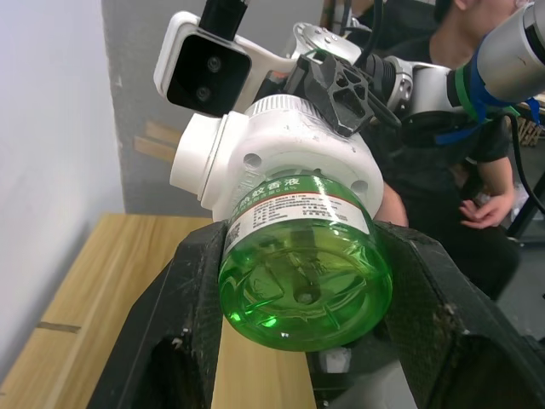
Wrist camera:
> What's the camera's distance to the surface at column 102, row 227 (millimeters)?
531 mm.
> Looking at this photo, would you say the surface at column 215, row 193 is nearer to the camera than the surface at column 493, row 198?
yes
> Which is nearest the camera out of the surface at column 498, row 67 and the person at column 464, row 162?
The surface at column 498, row 67 is nearer.
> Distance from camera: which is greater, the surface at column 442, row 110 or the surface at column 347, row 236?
The farther one is the surface at column 442, row 110.
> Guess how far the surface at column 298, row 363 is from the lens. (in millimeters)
Its depth is about 376 mm.
